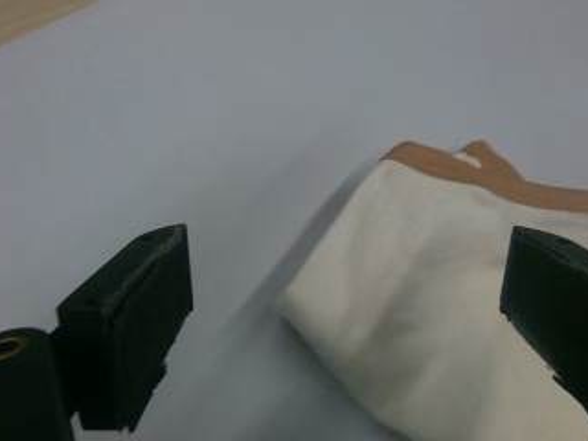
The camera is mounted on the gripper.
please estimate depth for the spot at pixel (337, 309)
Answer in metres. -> The camera is 0.113 m from the spot at pixel (337, 309).
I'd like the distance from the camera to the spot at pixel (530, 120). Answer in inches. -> That's 7.7 in.
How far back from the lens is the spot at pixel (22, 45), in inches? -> 8.4 in, roughly.
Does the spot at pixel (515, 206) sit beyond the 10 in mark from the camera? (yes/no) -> no
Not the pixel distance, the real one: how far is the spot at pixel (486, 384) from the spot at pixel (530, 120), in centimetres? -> I'd say 14.2 cm.
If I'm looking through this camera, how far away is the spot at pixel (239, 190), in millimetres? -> Its depth is about 167 mm.
